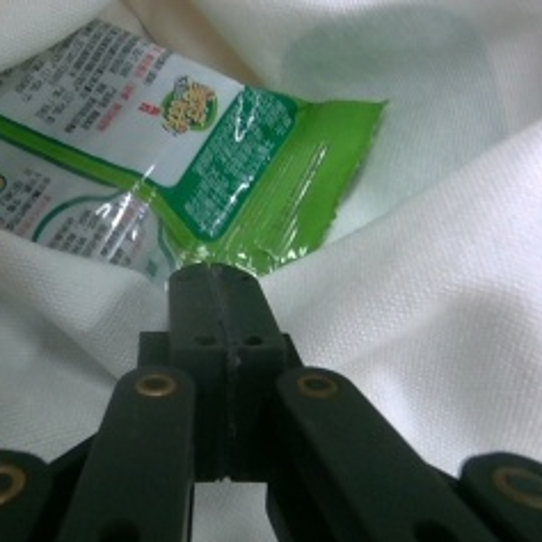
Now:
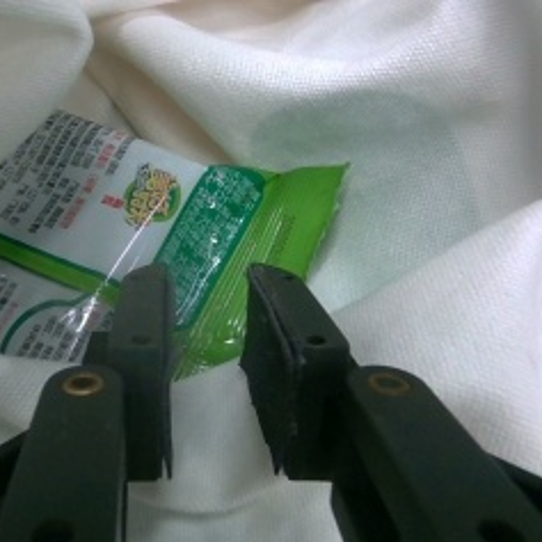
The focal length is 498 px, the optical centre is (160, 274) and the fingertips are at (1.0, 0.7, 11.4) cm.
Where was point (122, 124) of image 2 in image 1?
[154, 42]
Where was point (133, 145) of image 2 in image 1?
[172, 57]
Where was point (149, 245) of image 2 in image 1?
[185, 153]
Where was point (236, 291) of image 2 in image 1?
[264, 212]
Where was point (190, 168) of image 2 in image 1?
[229, 84]
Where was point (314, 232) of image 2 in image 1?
[347, 161]
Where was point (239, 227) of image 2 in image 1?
[270, 150]
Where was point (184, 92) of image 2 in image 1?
[218, 10]
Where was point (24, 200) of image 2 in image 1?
[60, 101]
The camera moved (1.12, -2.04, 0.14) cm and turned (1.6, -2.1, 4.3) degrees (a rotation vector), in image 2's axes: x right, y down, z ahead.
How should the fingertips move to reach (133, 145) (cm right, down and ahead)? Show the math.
Match in image 1: (172, 57)
Lens distortion: small
With the camera's turn undone = (172, 57) rotated by (-1.6, 2.1, -4.3) degrees = (174, 72)
Shift in y = 72 - 145 = -73 px
Pixels from centre = 72 - 274 = -202 px
Depth = (focal length × move down - pixels from centre × move ahead) / shift = (498 × (-2.04) - (-202) × 0.14) / (-73) = (-1015.92 - (-28.28)) / (-73) = -987.64 / (-73) = 13.5 cm
Right of the camera = (x - centre x) × depth / focal length = (133 - 160) × 13.5 / 498 = -0.7 cm
Down from the camera = (y - centre y) × depth / focal length = (145 - 274) × 13.5 / 498 = -3.5 cm
Offset = (right, down, depth) - fingertips = (-0.7, -3.5, 13.5) - (1.0, 0.7, 11.4) = (-1.7, -4.2, 2.1) cm
Would closing now pinch that exact spot? no
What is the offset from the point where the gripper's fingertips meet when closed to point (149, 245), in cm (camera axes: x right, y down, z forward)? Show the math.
Match in image 1: (185, 153)
Lens distortion: small
With the camera's turn undone = (185, 153) rotated by (-1.6, 2.1, -4.3) degrees = (195, 165)
Shift in y = 165 - 245 = -80 px
Pixels from centre = 165 - 274 = -109 px
Depth = (focal length × move down - pixels from centre × move ahead) / shift = (498 × (-2.04) - (-109) × 0.14) / (-80) = (-1015.92 - (-15.26)) / (-80) = -1000.66 / (-80) = 12.5 cm
Right of the camera = (x - centre x) × depth / focal length = (149 - 160) × 12.5 / 498 = -0.3 cm
Down from the camera = (y - centre y) × depth / focal length = (245 - 274) × 12.5 / 498 = -0.7 cm
Offset = (right, down, depth) - fingertips = (-0.3, -0.7, 12.5) - (1.0, 0.7, 11.4) = (-1.3, -1.4, 1.1) cm
Would closing now pinch that exact spot? no
